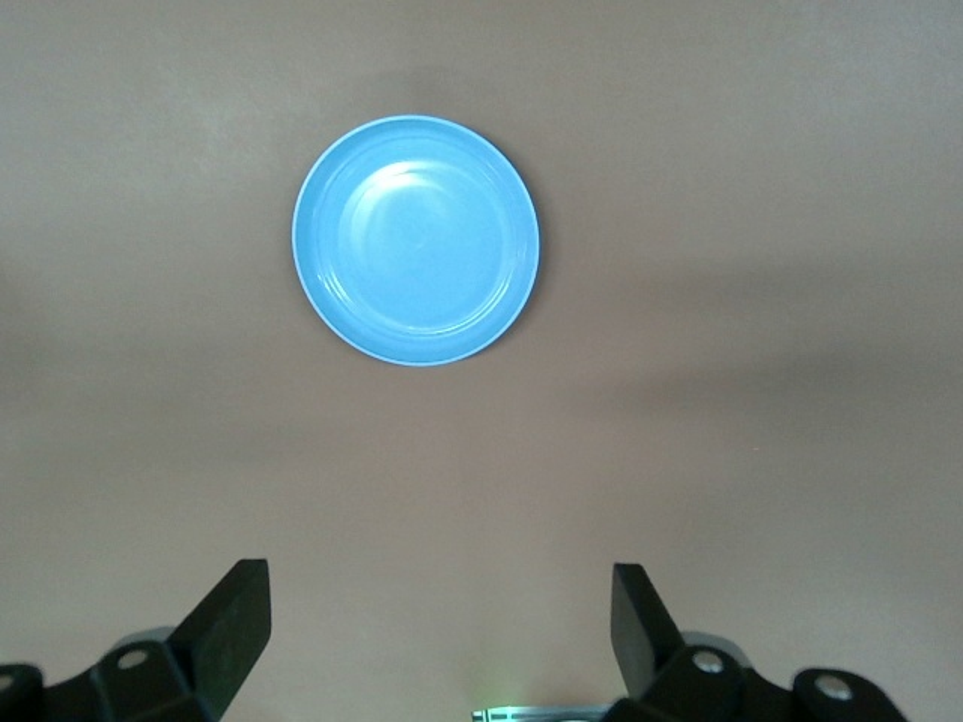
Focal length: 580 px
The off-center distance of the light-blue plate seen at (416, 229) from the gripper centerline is four centimetres to the left.
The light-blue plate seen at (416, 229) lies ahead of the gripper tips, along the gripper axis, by thirty-three centimetres.
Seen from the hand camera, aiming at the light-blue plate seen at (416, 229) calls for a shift up.
